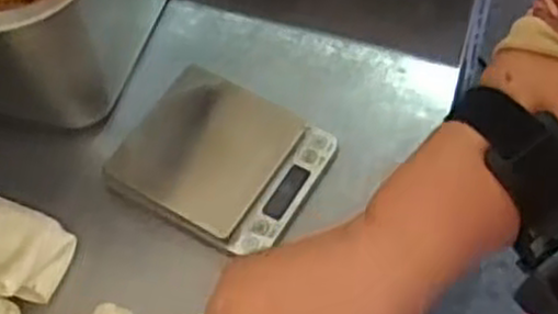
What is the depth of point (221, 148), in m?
0.558
